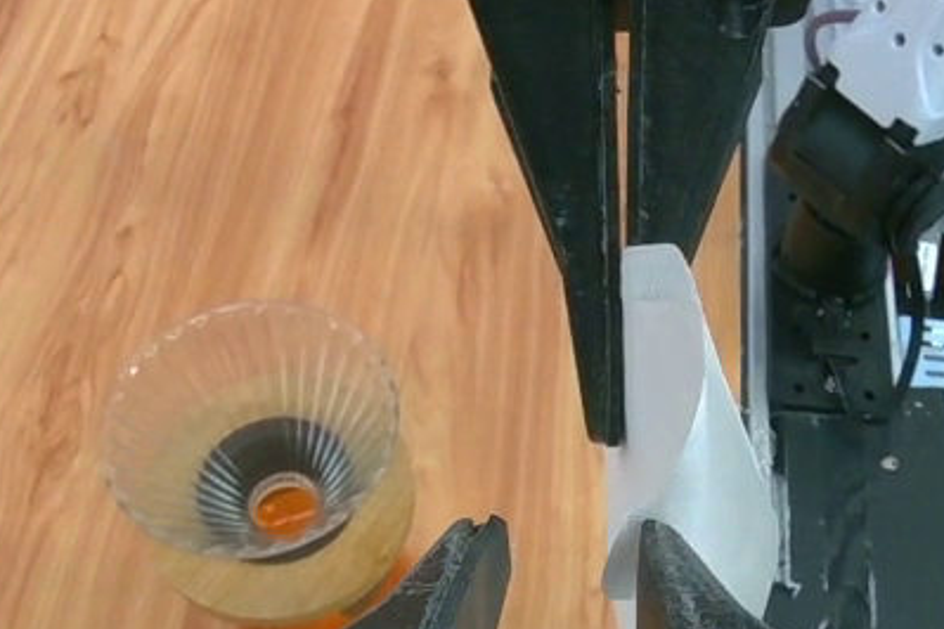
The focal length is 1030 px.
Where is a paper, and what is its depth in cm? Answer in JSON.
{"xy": [687, 481], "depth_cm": 16.7}
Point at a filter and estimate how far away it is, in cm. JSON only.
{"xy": [254, 457], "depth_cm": 38.7}
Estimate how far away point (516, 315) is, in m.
0.598
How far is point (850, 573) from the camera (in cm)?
53.1
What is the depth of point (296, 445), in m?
0.391
